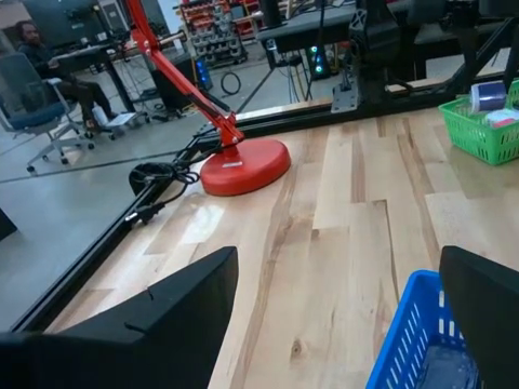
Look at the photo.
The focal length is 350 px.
Teleop question: on the wrist feed, do I drive up or down to aim at the blue basket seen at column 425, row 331?
Answer:
down
Which direction and how far sideways to align the fingertips with the blue basket in inches?
Answer:
right: 2.8
Report the depth value at the blue basket. Report lengths in inches. Just the number.
Answer:
9.6
